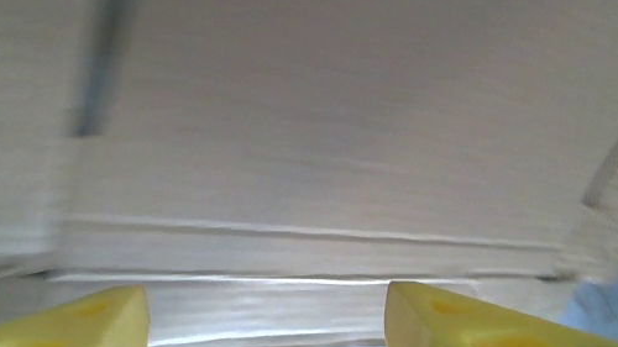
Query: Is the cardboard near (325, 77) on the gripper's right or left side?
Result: Right.
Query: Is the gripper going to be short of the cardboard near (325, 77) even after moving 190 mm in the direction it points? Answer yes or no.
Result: No.
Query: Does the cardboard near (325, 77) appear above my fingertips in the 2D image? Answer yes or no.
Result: Yes.
